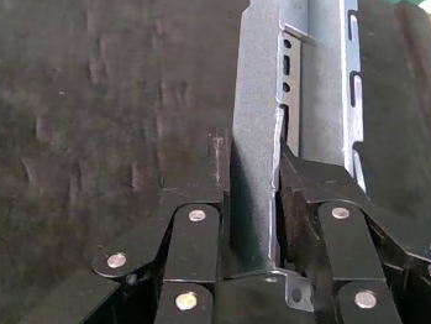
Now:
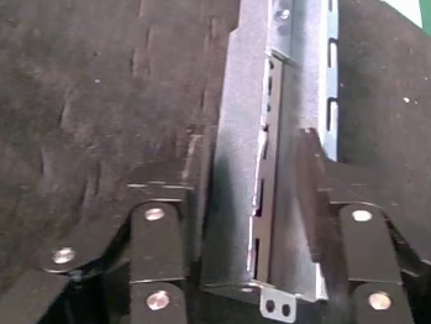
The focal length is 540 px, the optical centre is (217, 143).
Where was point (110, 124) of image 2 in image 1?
[79, 128]
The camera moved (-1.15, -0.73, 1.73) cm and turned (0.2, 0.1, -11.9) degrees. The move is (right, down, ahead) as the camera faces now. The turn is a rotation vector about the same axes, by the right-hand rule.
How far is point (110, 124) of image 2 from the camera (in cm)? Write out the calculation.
Match in image 1: (79, 128)
Lens distortion: small
Without the rotation = (79, 128) rotated by (-0.2, -0.1, 11.9) degrees = (84, 102)
Shift in x = 84 - 110 = -26 px
Pixels from centre = 84 - 217 = -133 px
Depth = (focal length * move right - pixels from centre * move ahead) / shift = (540 * (-1.15) - (-133) * 1.73) / (-26) = (-621 - (-230.09)) / (-26) = -390.91 / (-26) = 15.0 cm
